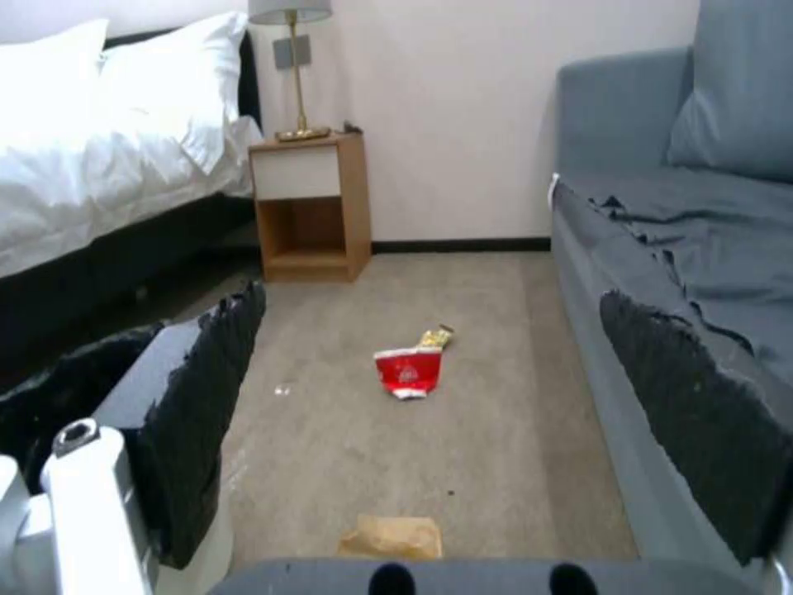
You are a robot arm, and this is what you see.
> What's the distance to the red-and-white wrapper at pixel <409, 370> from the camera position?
39.8 inches
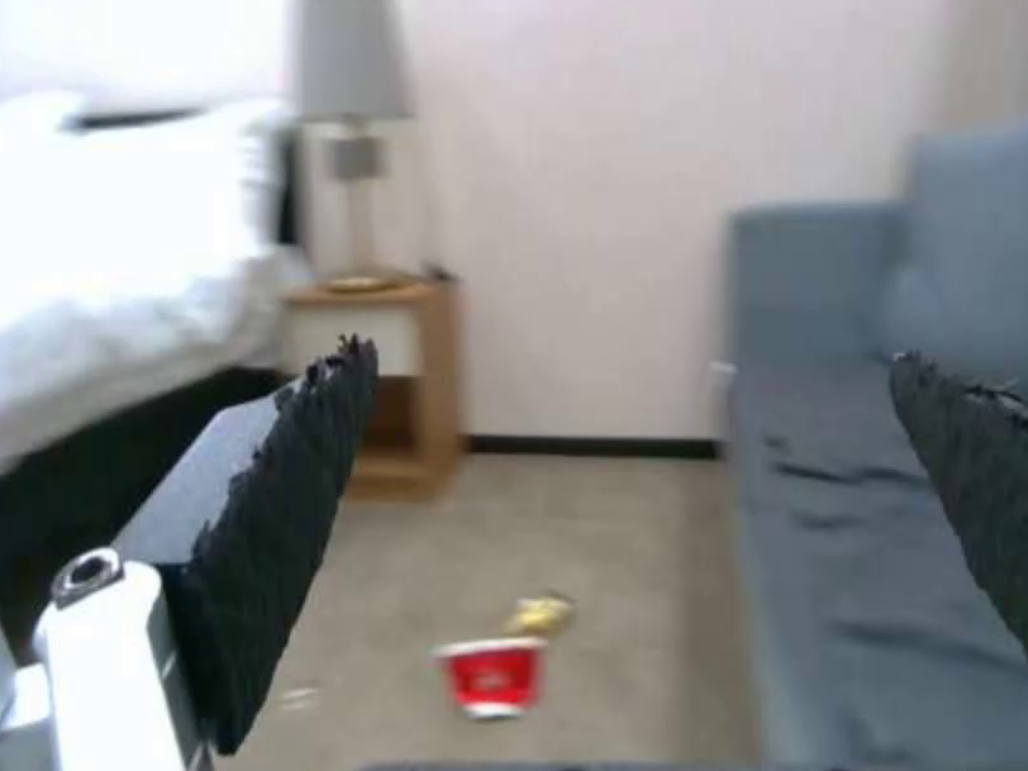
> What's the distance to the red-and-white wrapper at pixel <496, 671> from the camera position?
41.0 inches
